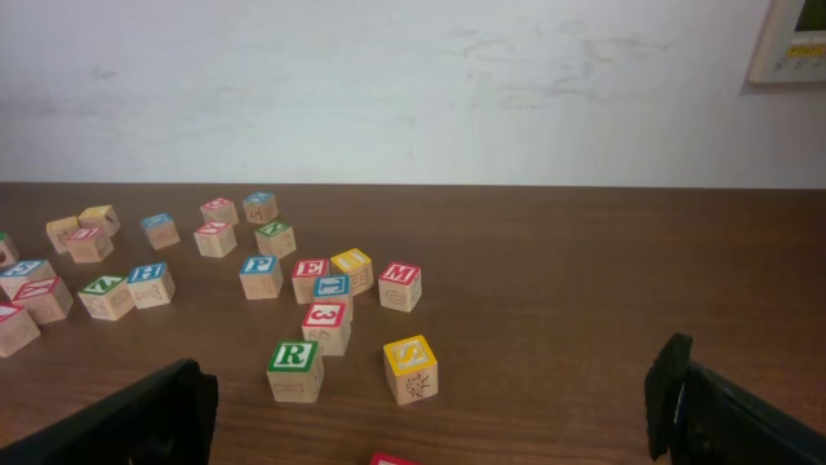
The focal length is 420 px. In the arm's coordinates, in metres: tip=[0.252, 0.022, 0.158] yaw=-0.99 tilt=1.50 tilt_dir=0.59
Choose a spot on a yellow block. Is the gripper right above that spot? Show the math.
Yellow block: at (408, 353)
Spot straight below the gripper: below the picture
Offset right in the picture: about -0.010 m
Offset up in the picture: about 0.150 m
Picture right, in the arm's axes = (cos(yaw), sin(yaw)) = (cos(-0.99), sin(-0.99)) = (0.549, -0.836)
Picture up, in the arm's axes = (-sin(yaw), cos(yaw)) = (0.836, 0.549)
Move = offset right * picture right + offset up * picture up = -0.010 * (0.549, -0.836) + 0.150 * (0.836, 0.549) = (0.120, 0.091) m
Target = tip + move = (0.252, 0.022) + (0.120, 0.091) = (0.372, 0.113) m
Distance to move = sqrt(0.120^2 + 0.091^2) = 0.151 m
Lined up (within 0.02 m)? 0.151 >= 0.02, so no
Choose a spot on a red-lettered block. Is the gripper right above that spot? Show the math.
Red-lettered block: at (44, 297)
Spot straight below the gripper: below the picture
Offset right in the picture: about -0.346 m
Offset up in the picture: about 0.233 m
Picture right, in the arm's axes = (cos(yaw), sin(yaw)) = (cos(-0.99), sin(-0.99)) = (0.549, -0.836)
Picture up, in the arm's axes = (-sin(yaw), cos(yaw)) = (0.836, 0.549)
Move = offset right * picture right + offset up * picture up = -0.346 * (0.549, -0.836) + 0.233 * (0.836, 0.549) = (0.005, 0.417) m
Target = tip + move = (0.252, 0.022) + (0.005, 0.417) = (0.257, 0.439) m
Distance to move = sqrt(0.005^2 + 0.417^2) = 0.417 m
Lined up (within 0.02 m)? 0.417 >= 0.02, so no
